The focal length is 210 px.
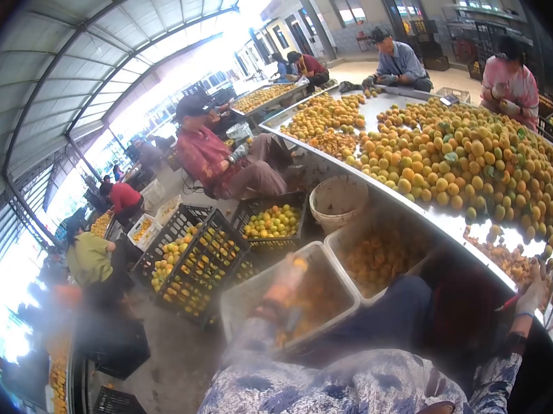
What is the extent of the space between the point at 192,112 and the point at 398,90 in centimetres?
158.8

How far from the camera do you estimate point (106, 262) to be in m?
1.206

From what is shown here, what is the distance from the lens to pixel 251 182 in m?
1.270

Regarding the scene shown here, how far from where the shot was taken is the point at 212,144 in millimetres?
1281

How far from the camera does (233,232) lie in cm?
94.3

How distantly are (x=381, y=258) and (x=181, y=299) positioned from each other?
2.763 feet

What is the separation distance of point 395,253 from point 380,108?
1.086 metres

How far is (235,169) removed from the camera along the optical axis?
138.3 centimetres

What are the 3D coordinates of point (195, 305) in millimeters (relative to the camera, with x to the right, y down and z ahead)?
(-339, 407, 769)

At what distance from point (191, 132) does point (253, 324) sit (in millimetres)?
1164

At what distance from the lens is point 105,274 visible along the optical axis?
3.714 ft

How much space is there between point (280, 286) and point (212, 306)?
551 mm

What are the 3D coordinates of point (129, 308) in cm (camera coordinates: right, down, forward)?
(-109.0, 73.8, 116.2)

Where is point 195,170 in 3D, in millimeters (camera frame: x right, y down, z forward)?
(-486, -219, 1199)

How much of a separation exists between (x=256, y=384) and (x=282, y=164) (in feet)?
5.391

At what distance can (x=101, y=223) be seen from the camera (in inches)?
90.66

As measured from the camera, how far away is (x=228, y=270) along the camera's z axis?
0.930 metres

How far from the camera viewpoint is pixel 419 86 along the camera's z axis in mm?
1314
